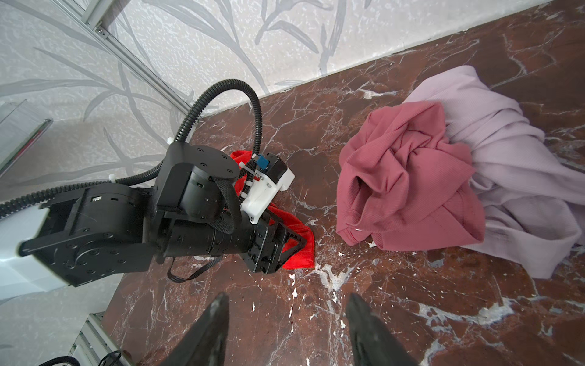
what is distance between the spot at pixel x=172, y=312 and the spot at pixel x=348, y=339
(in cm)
38.4 centimeters.
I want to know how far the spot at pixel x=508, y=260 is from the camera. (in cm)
22.2 centimeters.
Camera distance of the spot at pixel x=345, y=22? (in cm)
46.1 centimeters.
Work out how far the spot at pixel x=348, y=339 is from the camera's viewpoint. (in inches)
10.6 inches.
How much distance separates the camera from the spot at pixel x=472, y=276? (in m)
0.234 meters.
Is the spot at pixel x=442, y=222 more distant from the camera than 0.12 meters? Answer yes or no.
Yes.
